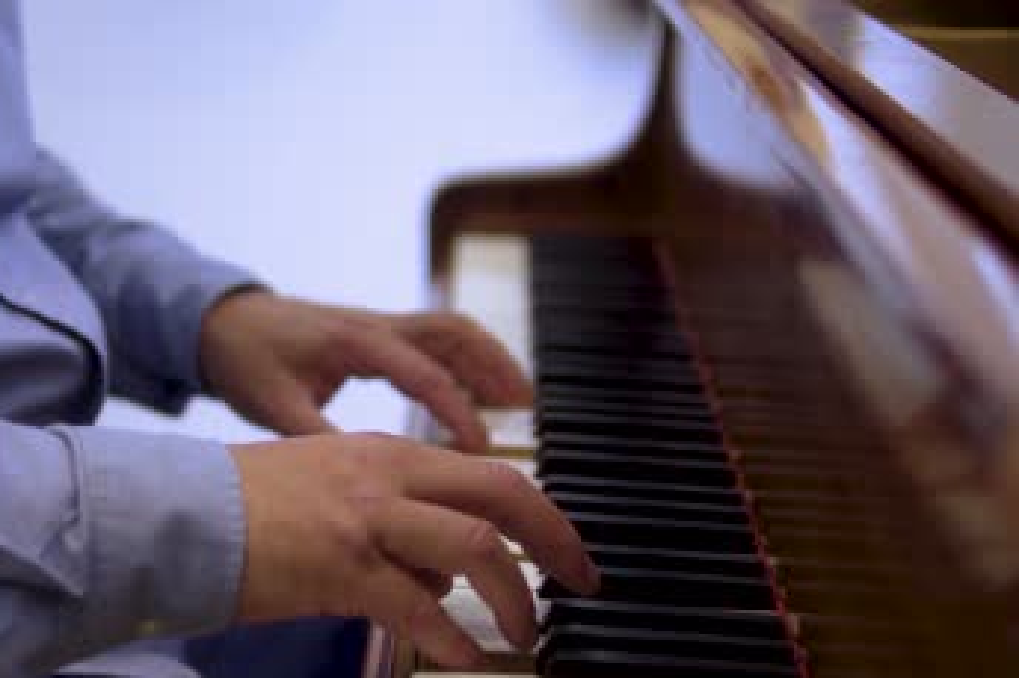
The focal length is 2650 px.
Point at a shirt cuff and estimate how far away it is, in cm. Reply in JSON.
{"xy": [158, 534], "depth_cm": 93.7}
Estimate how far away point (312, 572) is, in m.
0.945
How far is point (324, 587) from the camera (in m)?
0.946
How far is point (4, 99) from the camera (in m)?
1.216
